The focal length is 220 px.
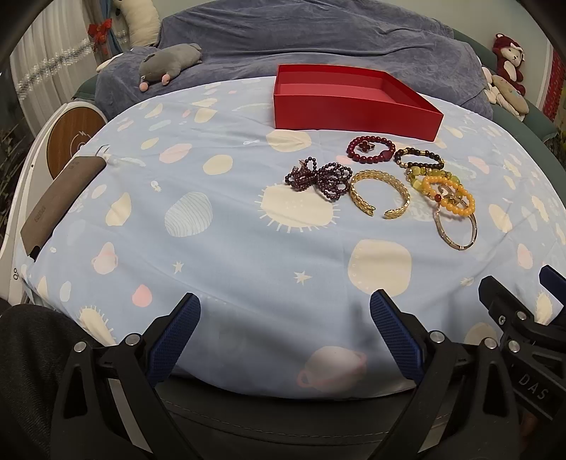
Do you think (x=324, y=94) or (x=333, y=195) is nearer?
(x=333, y=195)

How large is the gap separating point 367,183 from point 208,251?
0.15m

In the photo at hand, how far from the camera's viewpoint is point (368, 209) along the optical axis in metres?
0.17

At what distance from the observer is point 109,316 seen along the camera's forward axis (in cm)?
12.2

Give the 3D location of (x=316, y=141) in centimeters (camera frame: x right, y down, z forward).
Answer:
(3.9, -10.5, 24.1)

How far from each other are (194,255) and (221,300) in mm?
44

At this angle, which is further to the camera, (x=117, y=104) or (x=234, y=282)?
(x=117, y=104)

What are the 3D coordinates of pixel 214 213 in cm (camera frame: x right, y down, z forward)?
(-5.9, -1.4, 17.8)

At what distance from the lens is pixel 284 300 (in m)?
0.13

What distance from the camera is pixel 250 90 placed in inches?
15.18

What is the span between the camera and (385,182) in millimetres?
198

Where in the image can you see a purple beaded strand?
(318,177)

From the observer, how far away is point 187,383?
105mm

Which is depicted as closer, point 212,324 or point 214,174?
point 212,324

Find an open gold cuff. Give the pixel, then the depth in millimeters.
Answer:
(380, 196), 185 millimeters

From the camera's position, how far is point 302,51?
3.075 ft

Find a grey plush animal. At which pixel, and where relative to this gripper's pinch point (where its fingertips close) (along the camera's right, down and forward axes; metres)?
[170,64], offset (-0.559, -0.853, 0.600)

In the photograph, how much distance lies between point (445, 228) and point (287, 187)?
0.506 feet

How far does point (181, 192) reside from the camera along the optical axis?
0.643ft

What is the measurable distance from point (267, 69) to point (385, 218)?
0.90 m
